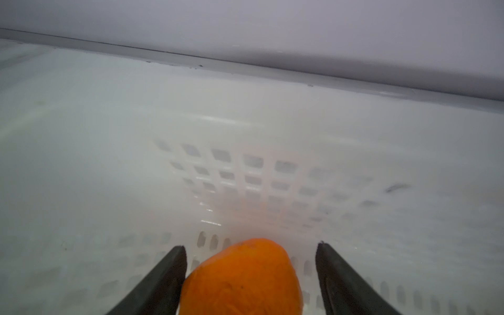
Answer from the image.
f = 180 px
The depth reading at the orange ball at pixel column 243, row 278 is seventy-one millimetres.
